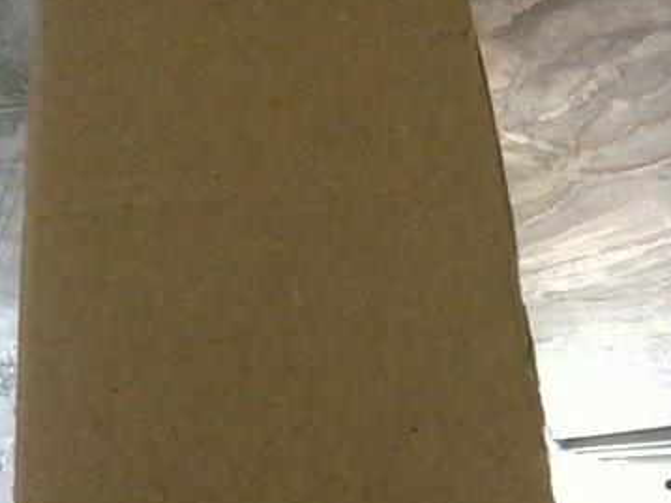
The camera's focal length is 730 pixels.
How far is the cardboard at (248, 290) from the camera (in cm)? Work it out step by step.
Physical span: about 5.0 cm
Edge pixels: (21, 290), (520, 290)
Apparent span = 520 - 21 = 499 px
Depth = focal length * physical span / apparent span = 730 * 5.0 / 499 = 7.3 cm
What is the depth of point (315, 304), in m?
0.073
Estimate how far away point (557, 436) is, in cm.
79.2
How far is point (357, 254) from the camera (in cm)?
7.4
